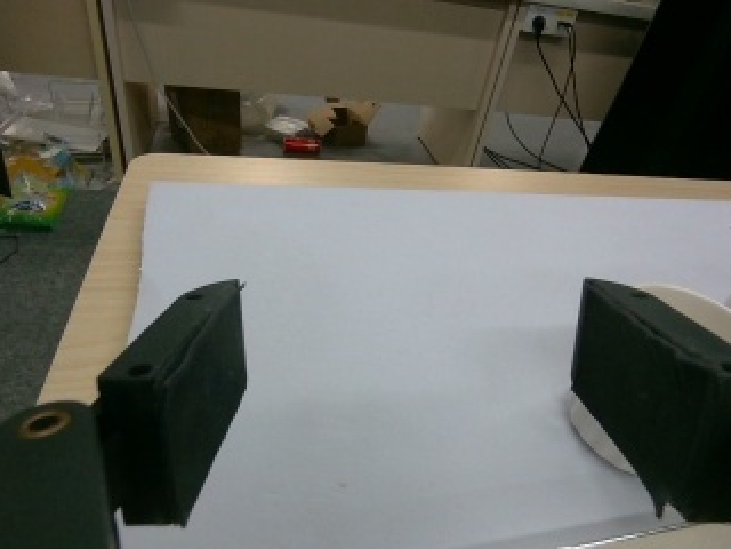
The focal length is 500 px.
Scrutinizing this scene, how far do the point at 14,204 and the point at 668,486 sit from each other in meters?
1.70

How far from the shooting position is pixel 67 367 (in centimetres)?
25.3

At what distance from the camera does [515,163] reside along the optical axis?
2.13 meters

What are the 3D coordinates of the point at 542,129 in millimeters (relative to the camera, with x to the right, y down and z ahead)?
(775, -635, 2153)

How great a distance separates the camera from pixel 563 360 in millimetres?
281

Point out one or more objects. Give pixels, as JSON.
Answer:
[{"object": "white cup", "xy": [718, 321]}]

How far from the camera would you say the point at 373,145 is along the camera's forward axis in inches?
86.08

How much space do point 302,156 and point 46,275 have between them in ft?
3.43

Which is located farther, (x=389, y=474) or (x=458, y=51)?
(x=458, y=51)

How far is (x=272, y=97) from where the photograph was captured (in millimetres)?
2298

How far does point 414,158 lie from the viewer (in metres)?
2.13

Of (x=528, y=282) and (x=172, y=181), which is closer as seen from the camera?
(x=528, y=282)

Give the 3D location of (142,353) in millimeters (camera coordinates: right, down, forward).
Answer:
(-33, 12, 73)

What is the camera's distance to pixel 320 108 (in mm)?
2267

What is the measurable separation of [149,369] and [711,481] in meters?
0.08

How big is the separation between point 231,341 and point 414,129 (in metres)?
2.44

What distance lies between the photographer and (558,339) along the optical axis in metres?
0.29

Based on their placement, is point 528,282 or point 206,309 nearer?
point 206,309
